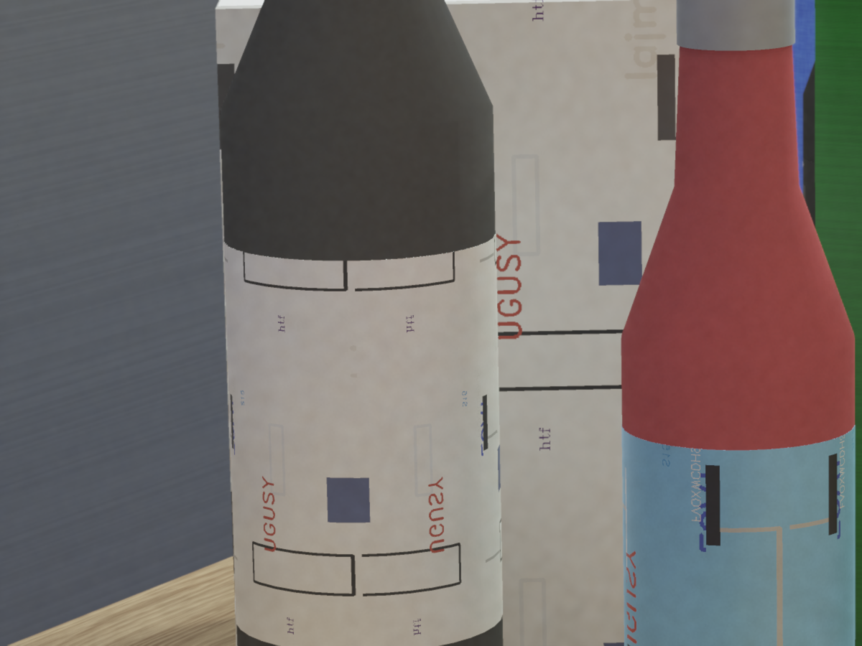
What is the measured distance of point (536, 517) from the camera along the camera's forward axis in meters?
1.194

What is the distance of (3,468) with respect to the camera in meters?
1.581

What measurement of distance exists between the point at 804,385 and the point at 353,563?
0.510ft

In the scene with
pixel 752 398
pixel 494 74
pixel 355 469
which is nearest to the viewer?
pixel 752 398

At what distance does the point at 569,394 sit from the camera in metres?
1.186

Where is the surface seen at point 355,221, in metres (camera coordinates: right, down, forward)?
(-0.020, -0.027, 1.053)

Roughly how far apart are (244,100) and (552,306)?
15.5cm

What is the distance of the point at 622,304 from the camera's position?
1180mm

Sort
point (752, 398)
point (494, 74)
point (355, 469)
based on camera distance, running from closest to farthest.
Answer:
1. point (752, 398)
2. point (355, 469)
3. point (494, 74)

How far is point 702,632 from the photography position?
992mm

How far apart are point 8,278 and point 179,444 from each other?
0.478ft

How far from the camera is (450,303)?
106.7 cm

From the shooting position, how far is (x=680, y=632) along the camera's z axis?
995mm

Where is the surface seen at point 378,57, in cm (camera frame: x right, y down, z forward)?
(-1.4, -7.2, 105.3)

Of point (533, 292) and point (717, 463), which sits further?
point (533, 292)

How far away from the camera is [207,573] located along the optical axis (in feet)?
4.320

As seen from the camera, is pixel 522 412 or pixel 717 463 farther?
pixel 522 412

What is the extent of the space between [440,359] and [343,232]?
0.149 feet

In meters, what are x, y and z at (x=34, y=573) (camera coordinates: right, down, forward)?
(-0.163, 0.103, 1.605)

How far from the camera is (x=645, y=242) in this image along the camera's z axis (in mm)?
1177

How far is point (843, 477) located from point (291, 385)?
6.36 inches

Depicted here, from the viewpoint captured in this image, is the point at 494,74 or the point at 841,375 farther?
the point at 494,74

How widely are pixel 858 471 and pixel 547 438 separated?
0.321ft
